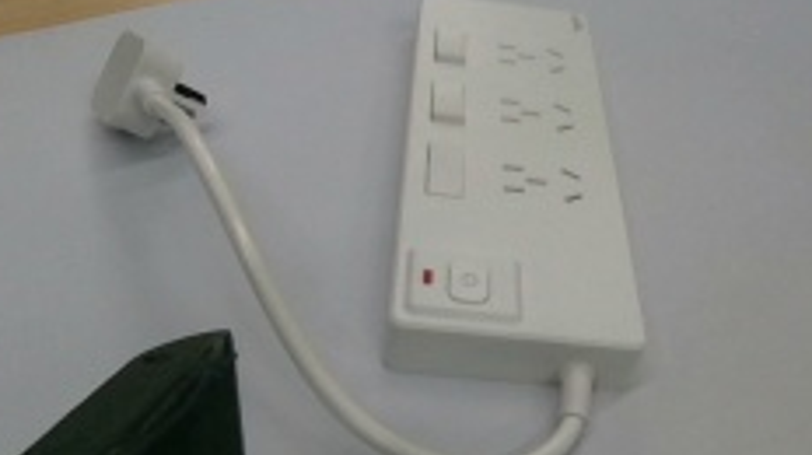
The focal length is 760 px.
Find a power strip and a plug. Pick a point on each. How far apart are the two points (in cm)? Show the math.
Power strip: pixel (512, 302), depth ~ 25.3 cm
Plug: pixel (138, 71), depth ~ 28.6 cm
Offset in the image plane ~ 16.5 cm
Depth offset = 28.6 - 25.3 = 3.3 cm
Straight-line distance = sqrt(offset in the image plane**2 + depth offset**2) = sqrt(16.5**2 + 3.3**2) = 16.8 cm
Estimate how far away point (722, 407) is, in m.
0.271
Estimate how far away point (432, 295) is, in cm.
24.8
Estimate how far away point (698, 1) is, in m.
0.471
